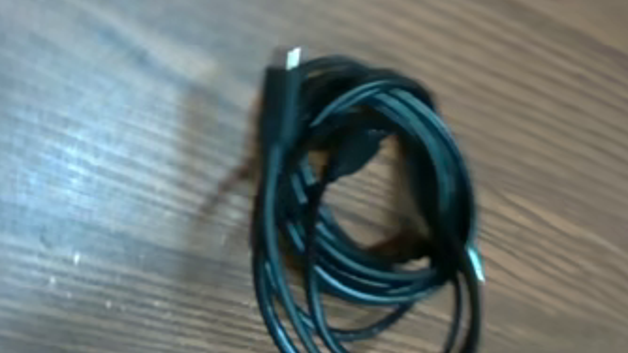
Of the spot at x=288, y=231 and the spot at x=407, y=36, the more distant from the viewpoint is the spot at x=407, y=36.
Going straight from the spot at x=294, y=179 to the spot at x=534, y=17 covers 19 centimetres.
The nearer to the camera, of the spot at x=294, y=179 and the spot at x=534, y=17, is the spot at x=294, y=179.
